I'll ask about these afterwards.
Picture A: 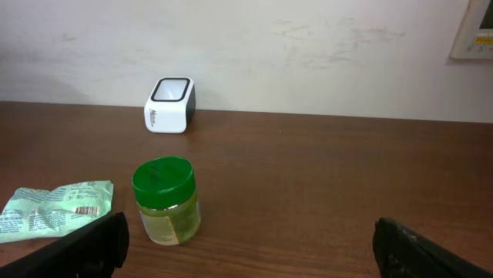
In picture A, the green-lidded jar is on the left.
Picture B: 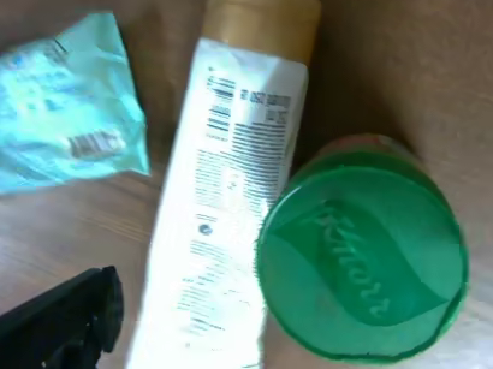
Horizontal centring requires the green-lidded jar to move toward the left.
